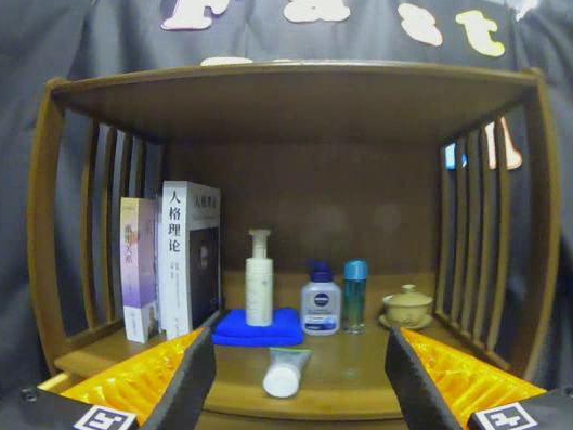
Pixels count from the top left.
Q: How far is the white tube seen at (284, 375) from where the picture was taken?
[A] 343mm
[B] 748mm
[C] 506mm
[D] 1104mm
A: A
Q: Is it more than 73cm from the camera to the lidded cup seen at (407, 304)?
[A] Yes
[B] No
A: B
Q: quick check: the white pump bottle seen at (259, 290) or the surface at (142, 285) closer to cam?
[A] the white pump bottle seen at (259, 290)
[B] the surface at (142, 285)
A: B
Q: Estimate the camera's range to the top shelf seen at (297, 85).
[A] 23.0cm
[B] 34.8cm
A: B
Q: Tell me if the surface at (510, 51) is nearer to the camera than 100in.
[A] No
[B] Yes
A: B
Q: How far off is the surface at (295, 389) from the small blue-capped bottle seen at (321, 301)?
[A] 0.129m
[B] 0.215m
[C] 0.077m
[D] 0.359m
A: B
